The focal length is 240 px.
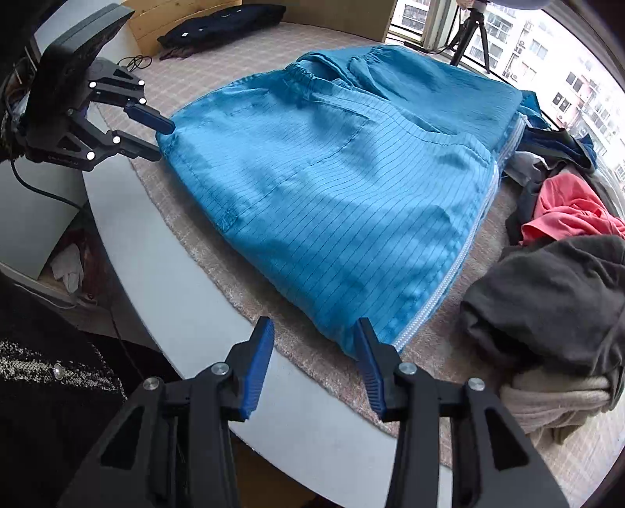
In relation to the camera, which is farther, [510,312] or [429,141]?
[429,141]

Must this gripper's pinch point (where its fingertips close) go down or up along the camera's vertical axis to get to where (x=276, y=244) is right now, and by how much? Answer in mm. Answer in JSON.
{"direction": "up", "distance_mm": 47}

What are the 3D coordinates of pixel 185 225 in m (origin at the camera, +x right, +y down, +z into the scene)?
(-0.110, -0.031, 0.185)

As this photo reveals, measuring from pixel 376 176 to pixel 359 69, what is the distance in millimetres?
190

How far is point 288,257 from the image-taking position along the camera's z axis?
146 millimetres

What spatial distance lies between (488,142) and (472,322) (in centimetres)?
18.6

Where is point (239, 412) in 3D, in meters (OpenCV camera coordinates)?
(-0.024, 0.048, 0.063)

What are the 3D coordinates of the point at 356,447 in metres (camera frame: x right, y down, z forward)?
(0.029, 0.126, 0.124)

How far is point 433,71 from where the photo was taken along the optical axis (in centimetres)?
23.4

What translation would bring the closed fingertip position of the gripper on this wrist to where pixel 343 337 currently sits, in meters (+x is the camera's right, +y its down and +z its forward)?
(0.017, 0.008, 0.004)

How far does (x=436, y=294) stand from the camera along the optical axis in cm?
13.1

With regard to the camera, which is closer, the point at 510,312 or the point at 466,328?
the point at 510,312

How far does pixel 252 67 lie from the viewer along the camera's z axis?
28.9cm

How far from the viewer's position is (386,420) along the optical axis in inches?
2.54

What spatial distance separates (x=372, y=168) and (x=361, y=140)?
36 millimetres

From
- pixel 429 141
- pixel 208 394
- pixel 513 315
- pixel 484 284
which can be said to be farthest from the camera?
pixel 429 141

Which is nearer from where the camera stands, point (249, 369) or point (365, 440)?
point (249, 369)

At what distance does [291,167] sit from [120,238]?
0.595ft

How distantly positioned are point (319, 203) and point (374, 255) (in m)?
0.049

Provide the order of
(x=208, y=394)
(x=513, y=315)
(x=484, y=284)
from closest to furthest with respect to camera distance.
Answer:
(x=208, y=394)
(x=513, y=315)
(x=484, y=284)

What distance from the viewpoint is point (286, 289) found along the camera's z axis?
0.151 m

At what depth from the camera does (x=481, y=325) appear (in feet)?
0.434

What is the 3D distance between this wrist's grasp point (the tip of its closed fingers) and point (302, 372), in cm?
4.2

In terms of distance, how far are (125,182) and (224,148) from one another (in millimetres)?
137

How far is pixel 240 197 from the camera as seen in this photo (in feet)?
0.550

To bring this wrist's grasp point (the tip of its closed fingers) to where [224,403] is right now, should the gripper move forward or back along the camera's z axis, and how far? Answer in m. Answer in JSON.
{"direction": "back", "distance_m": 0.065}

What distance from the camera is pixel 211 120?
0.208 m
